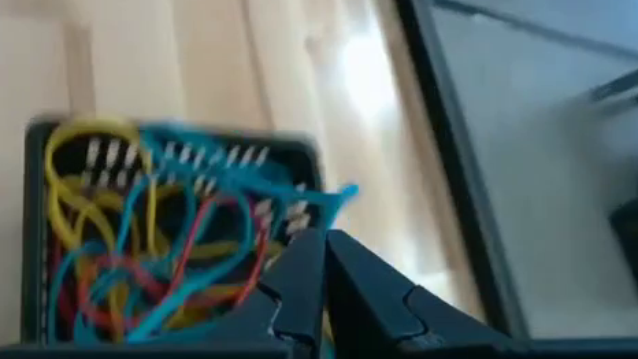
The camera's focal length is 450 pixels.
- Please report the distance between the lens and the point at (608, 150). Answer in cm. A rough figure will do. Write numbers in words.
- two hundred forty-six centimetres
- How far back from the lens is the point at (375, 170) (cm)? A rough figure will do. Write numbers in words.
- twenty-nine centimetres
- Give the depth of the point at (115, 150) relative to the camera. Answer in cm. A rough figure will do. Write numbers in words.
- sixteen centimetres
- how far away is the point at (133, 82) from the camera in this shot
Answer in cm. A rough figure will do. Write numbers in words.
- twenty-two centimetres
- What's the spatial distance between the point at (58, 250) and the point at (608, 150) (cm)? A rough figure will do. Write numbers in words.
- two hundred eighty-four centimetres
